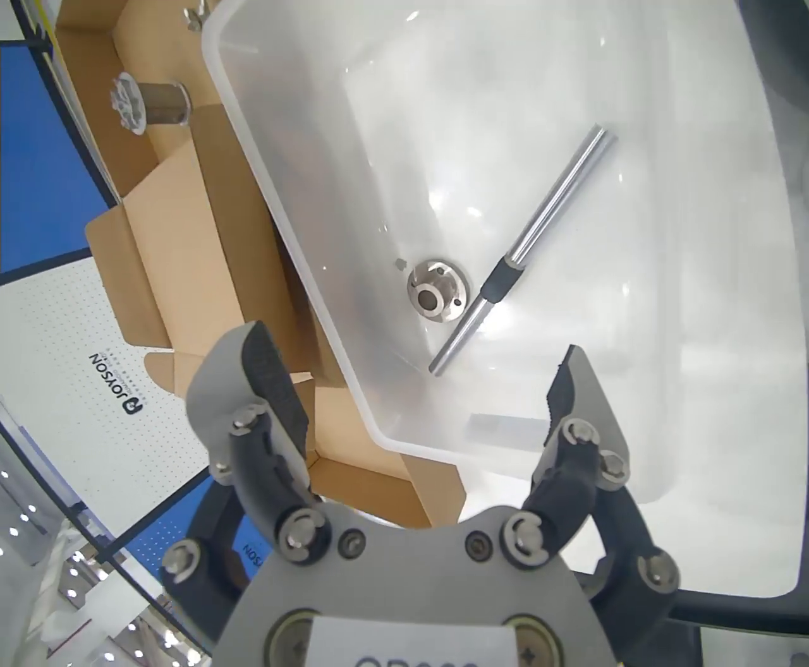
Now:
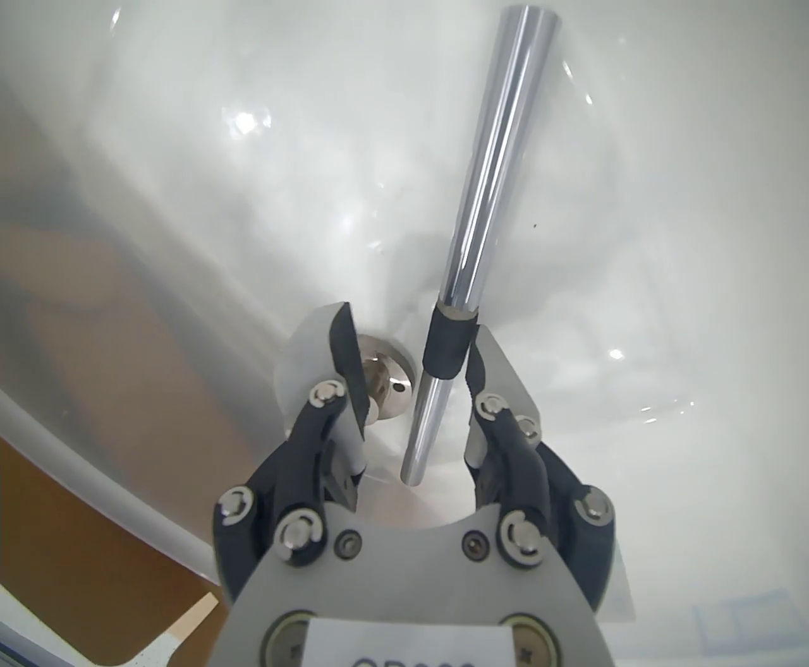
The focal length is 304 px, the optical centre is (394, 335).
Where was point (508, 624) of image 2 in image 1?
on the gripper
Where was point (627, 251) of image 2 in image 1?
[615, 272]
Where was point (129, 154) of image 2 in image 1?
[350, 107]
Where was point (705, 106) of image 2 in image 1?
[686, 204]
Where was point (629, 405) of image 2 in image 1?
hidden
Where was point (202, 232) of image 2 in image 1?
[369, 170]
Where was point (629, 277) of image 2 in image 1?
[611, 289]
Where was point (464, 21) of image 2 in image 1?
[572, 114]
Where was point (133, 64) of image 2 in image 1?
[379, 58]
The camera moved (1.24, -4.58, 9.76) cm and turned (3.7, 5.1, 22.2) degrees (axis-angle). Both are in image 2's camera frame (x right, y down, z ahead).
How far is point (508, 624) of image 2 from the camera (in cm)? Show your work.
Match in image 1: it moves with the camera, so can't triangulate
Depth ≈ 5.0 cm
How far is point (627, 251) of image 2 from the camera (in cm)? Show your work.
Match in image 1: (615, 272)
Lens distortion: too large to triangulate
Depth ≈ 12.0 cm
